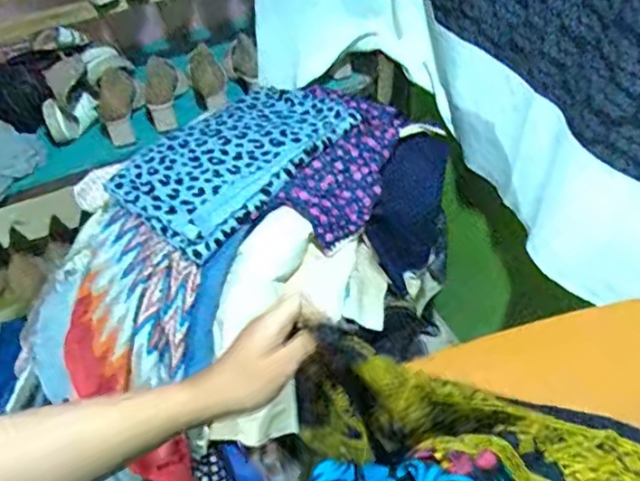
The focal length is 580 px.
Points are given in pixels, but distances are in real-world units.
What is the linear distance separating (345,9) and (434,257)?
538 mm

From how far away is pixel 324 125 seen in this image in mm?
936

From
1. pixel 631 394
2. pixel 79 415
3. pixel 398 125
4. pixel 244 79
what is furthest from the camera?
pixel 244 79

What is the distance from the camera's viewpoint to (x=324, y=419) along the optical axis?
1.768 ft

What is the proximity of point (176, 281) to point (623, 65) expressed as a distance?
64.6cm

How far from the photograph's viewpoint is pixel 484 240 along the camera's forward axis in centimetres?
128.4

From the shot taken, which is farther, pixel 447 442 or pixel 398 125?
pixel 398 125

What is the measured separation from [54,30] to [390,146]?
781 millimetres

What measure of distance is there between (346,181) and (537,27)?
355 millimetres

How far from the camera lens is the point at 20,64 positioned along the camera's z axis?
118.9 cm

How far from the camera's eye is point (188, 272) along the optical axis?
85.0 cm

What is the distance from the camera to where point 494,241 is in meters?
1.279

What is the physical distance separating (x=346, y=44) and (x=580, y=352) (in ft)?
2.552

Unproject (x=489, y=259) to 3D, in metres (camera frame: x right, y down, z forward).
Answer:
(0.379, 0.044, 1.298)

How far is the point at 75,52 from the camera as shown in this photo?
123.5cm

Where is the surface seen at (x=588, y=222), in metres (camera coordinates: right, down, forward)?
(0.392, -0.026, 0.849)

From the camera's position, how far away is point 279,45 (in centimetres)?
122.9

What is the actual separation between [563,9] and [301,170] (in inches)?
16.74

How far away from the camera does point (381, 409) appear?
1.653 ft

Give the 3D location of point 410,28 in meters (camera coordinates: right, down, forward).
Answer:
(0.181, -0.422, 1.155)

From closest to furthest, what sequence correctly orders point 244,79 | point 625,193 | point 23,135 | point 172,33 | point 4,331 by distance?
point 625,193, point 23,135, point 244,79, point 172,33, point 4,331

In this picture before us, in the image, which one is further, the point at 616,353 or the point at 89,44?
the point at 89,44

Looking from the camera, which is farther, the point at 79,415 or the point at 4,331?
the point at 4,331
